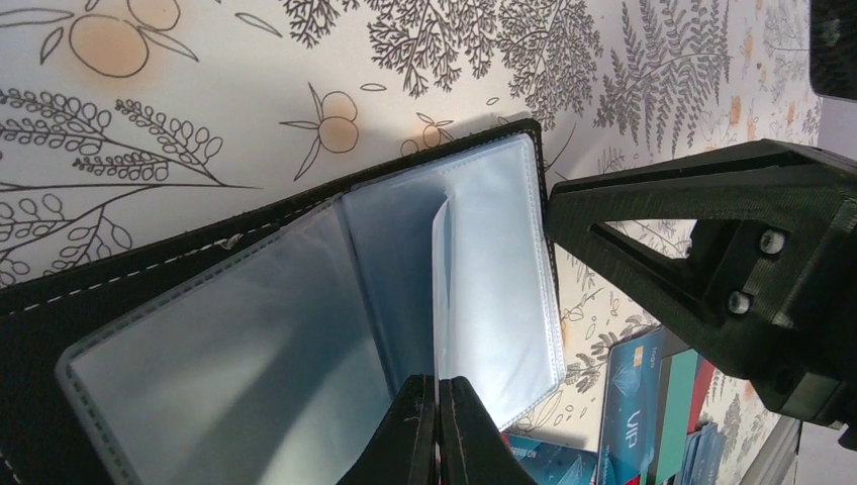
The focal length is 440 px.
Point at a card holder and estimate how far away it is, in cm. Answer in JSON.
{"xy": [236, 383], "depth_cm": 9.6}
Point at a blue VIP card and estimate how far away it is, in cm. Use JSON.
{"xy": [626, 454], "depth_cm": 23.9}
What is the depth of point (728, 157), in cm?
14.4
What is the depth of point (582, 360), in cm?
20.1
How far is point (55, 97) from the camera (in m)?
0.075
